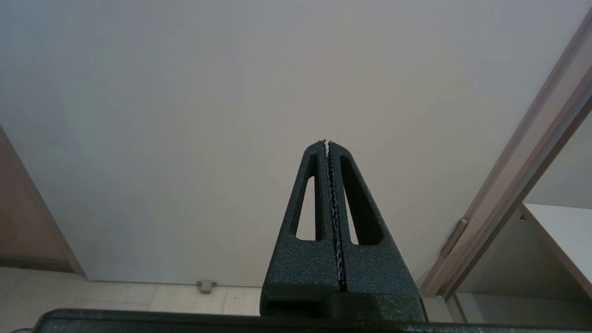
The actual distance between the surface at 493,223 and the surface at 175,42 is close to 70.1 cm.
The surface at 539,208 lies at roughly 57.5 cm from the camera.
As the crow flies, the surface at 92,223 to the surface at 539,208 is 95.8 cm.
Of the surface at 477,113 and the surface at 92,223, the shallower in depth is the surface at 477,113.
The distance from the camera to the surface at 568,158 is 51.4 cm.
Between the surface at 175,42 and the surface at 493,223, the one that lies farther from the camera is the surface at 493,223.
